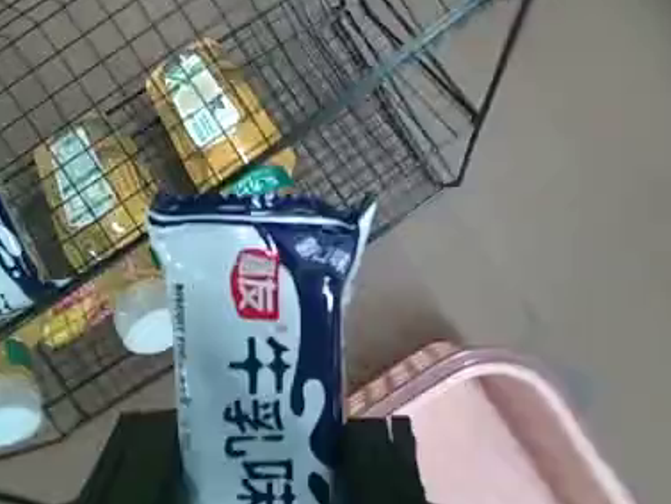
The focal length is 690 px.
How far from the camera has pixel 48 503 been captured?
0.64 meters

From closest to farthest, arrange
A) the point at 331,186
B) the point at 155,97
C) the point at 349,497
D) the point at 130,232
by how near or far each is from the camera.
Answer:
the point at 349,497 → the point at 130,232 → the point at 155,97 → the point at 331,186

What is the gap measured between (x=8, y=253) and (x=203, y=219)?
0.551ft

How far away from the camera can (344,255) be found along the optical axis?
4.74 inches

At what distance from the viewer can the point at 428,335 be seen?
64.6cm

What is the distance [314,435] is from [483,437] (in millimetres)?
563

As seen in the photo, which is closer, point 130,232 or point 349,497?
point 349,497

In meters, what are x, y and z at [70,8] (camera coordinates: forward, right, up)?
(0.600, -0.238, 0.219)

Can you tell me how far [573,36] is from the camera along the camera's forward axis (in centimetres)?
63.1

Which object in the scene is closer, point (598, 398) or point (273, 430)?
point (273, 430)

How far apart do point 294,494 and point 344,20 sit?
551 mm

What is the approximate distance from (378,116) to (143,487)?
0.54 meters

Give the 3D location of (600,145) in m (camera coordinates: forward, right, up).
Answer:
(0.641, 0.245, 0.099)

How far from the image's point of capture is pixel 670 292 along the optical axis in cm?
65.7

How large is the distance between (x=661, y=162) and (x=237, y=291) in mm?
622

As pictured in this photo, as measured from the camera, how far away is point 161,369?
631 millimetres

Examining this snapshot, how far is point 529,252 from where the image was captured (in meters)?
0.65

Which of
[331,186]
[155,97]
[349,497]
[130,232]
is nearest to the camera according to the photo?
[349,497]

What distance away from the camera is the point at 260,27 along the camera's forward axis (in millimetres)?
613

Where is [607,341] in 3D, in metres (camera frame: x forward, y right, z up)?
(0.657, 0.256, -0.084)

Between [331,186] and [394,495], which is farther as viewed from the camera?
[331,186]

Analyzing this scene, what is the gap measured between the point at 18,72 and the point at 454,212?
415 mm

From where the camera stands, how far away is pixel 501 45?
0.63 metres
